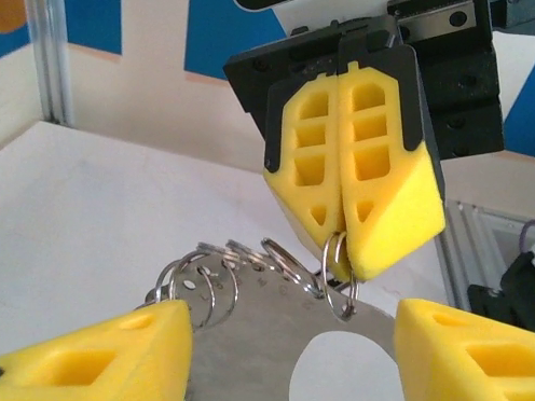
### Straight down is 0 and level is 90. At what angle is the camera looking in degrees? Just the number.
51

